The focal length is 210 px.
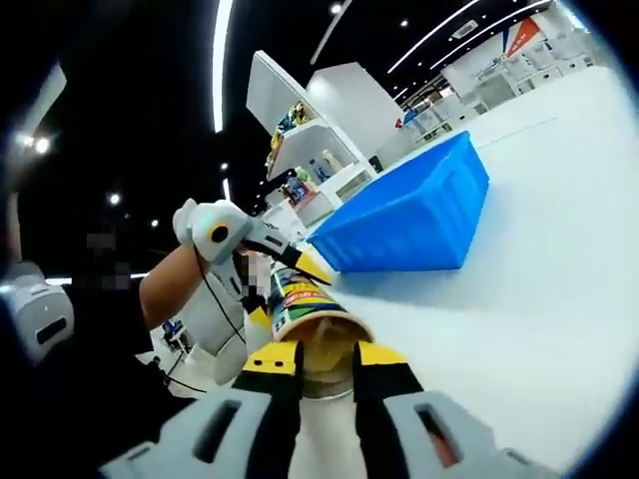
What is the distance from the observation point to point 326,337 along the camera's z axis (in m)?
0.12

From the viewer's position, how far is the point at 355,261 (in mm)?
268

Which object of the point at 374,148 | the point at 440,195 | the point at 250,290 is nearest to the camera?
the point at 440,195

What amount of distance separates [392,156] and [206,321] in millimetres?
2378

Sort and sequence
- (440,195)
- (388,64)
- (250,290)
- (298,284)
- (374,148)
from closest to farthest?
(440,195) → (298,284) → (250,290) → (374,148) → (388,64)

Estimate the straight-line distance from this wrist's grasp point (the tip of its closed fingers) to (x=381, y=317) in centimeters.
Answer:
5.6

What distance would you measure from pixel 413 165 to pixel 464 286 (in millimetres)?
216

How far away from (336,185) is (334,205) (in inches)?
4.81

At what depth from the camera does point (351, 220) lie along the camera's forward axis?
20.1 cm

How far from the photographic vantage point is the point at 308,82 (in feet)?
9.63

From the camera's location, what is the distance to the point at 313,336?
119 mm

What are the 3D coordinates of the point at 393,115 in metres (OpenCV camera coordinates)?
(1.013, -1.998, 2.826)

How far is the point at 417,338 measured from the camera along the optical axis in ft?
0.40

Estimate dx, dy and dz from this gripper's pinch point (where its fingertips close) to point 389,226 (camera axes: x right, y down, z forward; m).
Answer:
(0.039, -0.067, 0.044)

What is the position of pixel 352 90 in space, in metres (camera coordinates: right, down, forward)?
(0.344, -2.287, 2.604)

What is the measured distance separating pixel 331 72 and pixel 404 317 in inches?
142.92

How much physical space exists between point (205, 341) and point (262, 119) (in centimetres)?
193.9

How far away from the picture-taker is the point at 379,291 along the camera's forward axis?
0.21m

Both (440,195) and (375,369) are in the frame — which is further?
(440,195)

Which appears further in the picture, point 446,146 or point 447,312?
point 446,146

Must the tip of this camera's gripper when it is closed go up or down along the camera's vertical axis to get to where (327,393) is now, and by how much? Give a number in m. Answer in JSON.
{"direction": "down", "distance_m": 0.045}

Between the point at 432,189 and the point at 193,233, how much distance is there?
0.24 m

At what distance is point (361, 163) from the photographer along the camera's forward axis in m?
1.25

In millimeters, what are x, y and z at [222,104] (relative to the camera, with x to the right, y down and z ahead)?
(-1302, -1639, 1895)

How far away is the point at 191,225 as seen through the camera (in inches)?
8.40

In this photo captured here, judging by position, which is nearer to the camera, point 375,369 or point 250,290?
point 375,369

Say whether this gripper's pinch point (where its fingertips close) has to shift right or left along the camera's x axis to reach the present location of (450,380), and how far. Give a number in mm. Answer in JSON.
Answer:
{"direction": "right", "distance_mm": 52}
